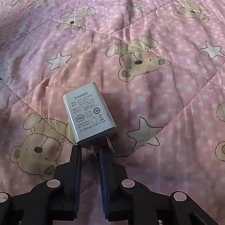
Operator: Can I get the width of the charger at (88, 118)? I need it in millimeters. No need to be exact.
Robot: I'd estimate 30 millimeters.
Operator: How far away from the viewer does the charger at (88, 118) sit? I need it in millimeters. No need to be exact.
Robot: I'd estimate 121 millimeters.
